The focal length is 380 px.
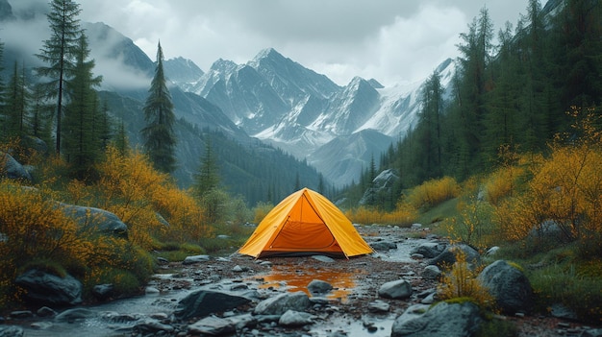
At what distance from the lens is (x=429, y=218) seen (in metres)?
35.5

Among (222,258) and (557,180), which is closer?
(557,180)

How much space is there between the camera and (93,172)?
25.3m

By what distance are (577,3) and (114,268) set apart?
119ft

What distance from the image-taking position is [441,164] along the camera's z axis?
53031 mm

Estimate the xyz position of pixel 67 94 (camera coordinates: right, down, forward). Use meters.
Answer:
(-18.47, -5.86, 30.45)

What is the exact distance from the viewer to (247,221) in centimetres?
4425

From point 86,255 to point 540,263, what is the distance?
11610mm

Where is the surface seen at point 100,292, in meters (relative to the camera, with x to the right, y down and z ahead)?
(-4.72, 2.92, 9.05)

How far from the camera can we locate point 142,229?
14180mm

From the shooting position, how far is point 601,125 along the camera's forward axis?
2081cm

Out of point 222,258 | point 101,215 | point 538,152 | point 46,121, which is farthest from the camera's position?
point 46,121

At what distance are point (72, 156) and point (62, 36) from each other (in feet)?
33.1

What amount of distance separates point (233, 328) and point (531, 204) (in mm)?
9455

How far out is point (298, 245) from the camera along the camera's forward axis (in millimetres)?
16609

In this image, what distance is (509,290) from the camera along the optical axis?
7383 mm

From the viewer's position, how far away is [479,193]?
2678cm

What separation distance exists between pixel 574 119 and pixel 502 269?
2501cm

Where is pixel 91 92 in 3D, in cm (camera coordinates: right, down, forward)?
(-1672, -607, 3073)

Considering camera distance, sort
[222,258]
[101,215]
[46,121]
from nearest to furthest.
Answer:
[101,215] < [222,258] < [46,121]

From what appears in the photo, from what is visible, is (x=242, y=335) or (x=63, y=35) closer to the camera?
(x=242, y=335)

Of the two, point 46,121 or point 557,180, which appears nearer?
point 557,180

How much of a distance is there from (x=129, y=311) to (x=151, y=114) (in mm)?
32268
